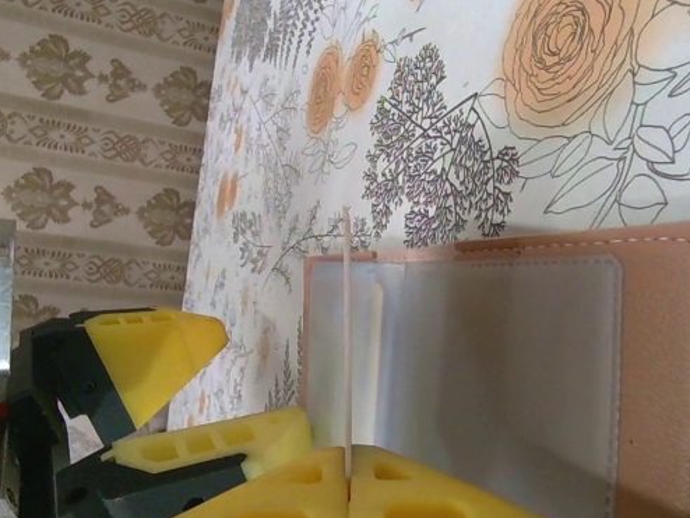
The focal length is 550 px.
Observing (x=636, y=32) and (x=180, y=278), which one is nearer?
(x=636, y=32)

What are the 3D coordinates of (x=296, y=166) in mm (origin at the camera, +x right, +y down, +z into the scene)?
(-23, -45, 266)

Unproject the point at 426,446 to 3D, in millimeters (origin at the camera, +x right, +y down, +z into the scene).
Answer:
(20, 46, 134)

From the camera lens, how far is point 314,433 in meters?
0.187

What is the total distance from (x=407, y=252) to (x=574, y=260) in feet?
0.199

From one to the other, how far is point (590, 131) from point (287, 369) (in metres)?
0.176

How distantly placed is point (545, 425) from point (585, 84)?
6.5 cm

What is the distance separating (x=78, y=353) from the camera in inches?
9.42

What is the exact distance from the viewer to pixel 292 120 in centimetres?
28.3

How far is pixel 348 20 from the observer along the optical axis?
227 mm

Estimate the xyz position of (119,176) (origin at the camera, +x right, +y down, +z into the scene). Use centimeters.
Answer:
(-25.6, -9.3, 61.7)

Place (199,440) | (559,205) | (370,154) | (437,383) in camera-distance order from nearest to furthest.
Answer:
1. (559,205)
2. (437,383)
3. (199,440)
4. (370,154)

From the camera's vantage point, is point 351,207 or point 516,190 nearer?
point 516,190

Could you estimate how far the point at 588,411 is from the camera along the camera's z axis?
0.091 m

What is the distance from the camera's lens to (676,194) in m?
0.085

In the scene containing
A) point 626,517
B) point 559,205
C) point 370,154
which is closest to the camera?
point 626,517

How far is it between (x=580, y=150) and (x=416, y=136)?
65 mm

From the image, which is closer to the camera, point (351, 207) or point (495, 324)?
point (495, 324)

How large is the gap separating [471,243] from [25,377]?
0.167 metres

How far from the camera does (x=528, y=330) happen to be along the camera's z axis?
10.6cm

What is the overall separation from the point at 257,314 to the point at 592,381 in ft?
0.752

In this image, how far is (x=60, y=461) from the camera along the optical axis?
192 millimetres

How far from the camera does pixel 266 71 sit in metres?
0.349
